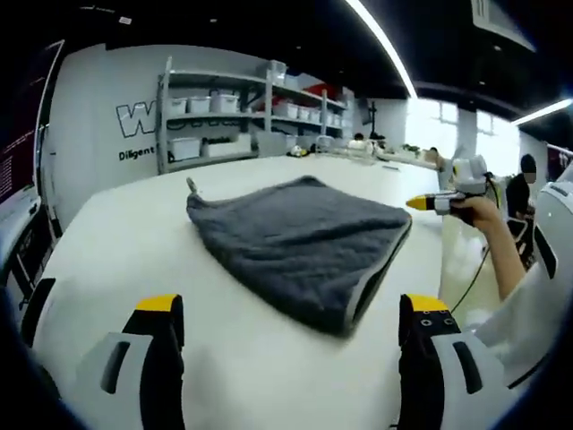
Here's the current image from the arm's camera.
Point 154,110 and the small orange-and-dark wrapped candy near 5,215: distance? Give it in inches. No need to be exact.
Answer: I can't find the small orange-and-dark wrapped candy in this picture.
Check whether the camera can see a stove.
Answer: No
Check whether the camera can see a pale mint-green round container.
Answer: No
